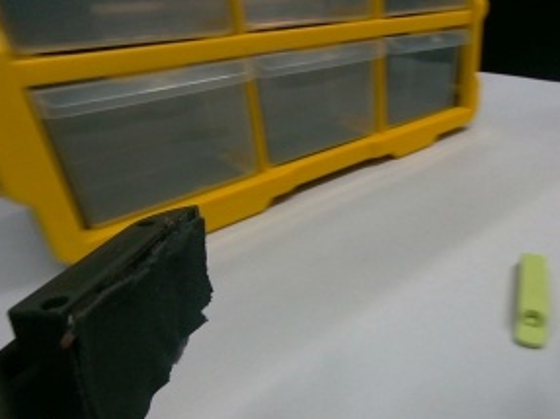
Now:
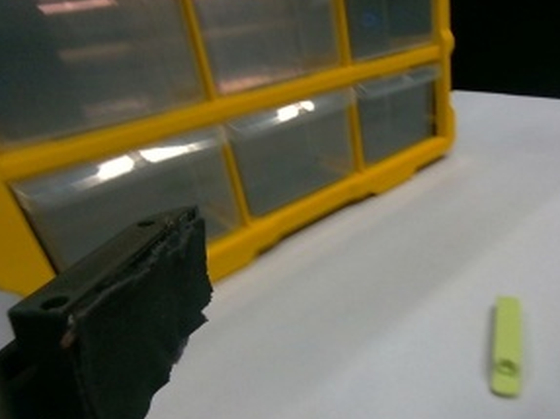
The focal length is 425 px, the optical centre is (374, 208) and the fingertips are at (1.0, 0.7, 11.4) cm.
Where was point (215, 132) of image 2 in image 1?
[241, 69]
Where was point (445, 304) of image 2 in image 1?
[466, 260]
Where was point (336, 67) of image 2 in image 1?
[367, 17]
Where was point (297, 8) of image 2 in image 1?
out of view
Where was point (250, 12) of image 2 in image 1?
out of view
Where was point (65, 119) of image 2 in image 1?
[85, 28]
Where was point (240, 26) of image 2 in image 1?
out of view
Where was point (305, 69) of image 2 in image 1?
[335, 14]
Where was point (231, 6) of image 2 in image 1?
out of view
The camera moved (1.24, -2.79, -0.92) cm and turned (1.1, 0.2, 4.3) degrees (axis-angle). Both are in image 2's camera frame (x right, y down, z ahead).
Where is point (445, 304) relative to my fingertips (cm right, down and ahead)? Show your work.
Match in image 1: (466, 260)
Lens distortion: small
With the camera's turn undone = (466, 260) rotated by (-1.1, -0.2, -4.3) degrees = (469, 261)
Parallax in y = 261 - 304 = -43 px
Pixels from centre = 261 - 208 = 53 px
Depth = (focal length × move down - pixels from centre × move ahead) / parallax = (425 × (-2.79) - 53 × (-0.92)) / (-43) = (-1185.75 - (-48.76)) / (-43) = -1136.99 / (-43) = 26.4 cm
Right of the camera = (x - centre x) × depth / focal length = (445 - 374) × 26.4 / 425 = 4.4 cm
Down from the camera = (y - centre y) × depth / focal length = (304 - 208) × 26.4 / 425 = 6.0 cm
Offset = (right, down, depth) - fingertips = (4.4, 6.0, 26.4) - (1.0, 0.7, 11.4) = (3.4, 5.3, 15.0) cm
Is that point where the fingertips would close? no
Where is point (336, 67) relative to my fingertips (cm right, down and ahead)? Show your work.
Match in image 1: (367, 17)
Lens distortion: small
With the camera's turn undone = (367, 17) rotated by (-1.1, -0.2, -4.3) degrees = (352, 28)
Parallax in y = 28 - 67 = -39 px
Pixels from centre = 28 - 208 = -180 px
Depth = (focal length × move down - pixels from centre × move ahead) / parallax = (425 × (-2.79) - (-180) × (-0.92)) / (-39) = (-1185.75 - 165.6) / (-39) = -1351.35 / (-39) = 34.6 cm
Right of the camera = (x - centre x) × depth / focal length = (336 - 374) × 34.6 / 425 = -3.1 cm
Down from the camera = (y - centre y) × depth / focal length = (67 - 208) × 34.6 / 425 = -11.5 cm
Offset = (right, down, depth) - fingertips = (-3.1, -11.5, 34.6) - (1.0, 0.7, 11.4) = (-4.1, -12.2, 23.2) cm
Is that point where the fingertips would close? no
